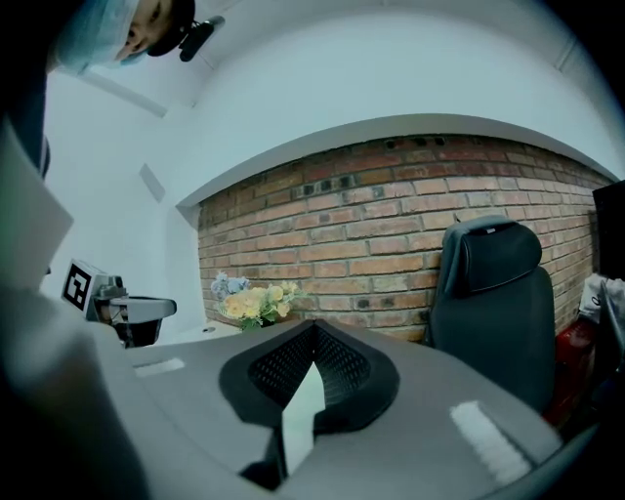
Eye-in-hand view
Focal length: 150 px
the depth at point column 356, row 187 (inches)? 18.2 inches
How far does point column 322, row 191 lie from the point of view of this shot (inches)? 19.7 inches
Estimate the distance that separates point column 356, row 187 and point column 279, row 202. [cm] 29.5 centimetres
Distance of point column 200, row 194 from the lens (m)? 0.602 metres
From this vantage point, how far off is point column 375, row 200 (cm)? 44.3 centimetres
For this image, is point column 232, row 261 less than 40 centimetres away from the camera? no
